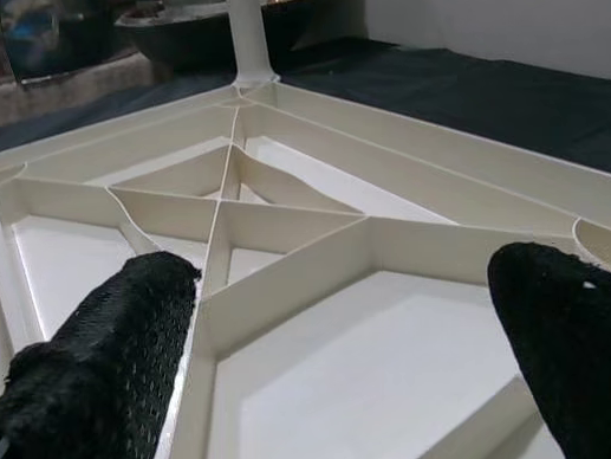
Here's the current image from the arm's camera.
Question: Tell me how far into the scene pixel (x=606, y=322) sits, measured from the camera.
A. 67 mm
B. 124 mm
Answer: A. 67 mm

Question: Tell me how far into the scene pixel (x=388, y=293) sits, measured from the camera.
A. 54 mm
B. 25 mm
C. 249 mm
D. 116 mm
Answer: C. 249 mm

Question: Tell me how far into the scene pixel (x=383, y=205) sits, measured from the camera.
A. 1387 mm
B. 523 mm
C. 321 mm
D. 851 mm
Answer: C. 321 mm

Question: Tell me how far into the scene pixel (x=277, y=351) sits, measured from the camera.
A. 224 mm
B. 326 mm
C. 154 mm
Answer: A. 224 mm

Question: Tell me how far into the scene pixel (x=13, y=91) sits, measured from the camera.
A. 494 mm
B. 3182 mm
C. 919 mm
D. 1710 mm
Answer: C. 919 mm

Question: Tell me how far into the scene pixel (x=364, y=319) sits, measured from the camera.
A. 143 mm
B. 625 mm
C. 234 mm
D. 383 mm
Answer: C. 234 mm

